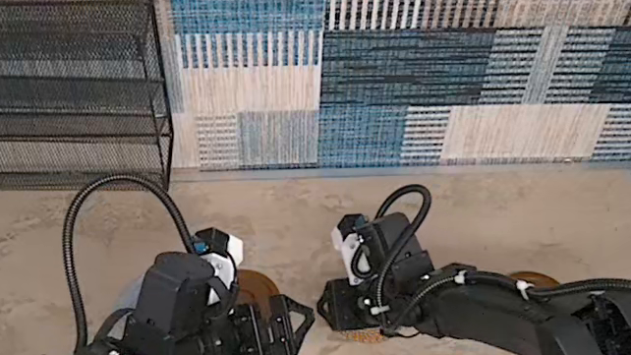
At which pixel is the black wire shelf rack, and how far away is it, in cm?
(18, 77), 111.3 cm
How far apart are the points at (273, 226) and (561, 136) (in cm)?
50.1
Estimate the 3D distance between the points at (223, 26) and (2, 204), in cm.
47.4
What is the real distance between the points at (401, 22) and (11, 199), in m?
0.675
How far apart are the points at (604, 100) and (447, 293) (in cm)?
61.5
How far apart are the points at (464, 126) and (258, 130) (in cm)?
33.4
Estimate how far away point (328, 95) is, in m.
1.157
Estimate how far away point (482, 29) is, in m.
1.077
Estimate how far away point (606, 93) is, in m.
1.161
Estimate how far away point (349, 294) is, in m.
0.943
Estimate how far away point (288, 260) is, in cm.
111.8
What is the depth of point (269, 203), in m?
1.195
